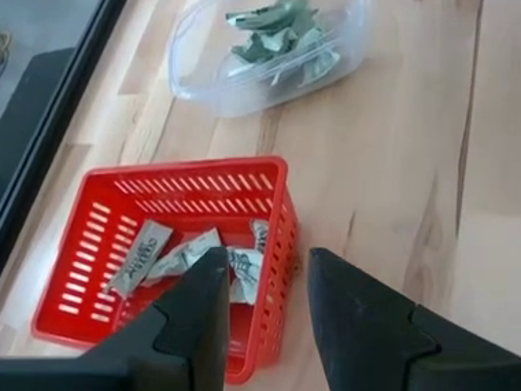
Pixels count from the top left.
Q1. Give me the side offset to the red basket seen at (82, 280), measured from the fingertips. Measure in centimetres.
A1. Probably 10.7 cm left.

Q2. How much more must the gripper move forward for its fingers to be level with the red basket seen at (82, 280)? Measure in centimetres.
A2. 15.7 cm more.

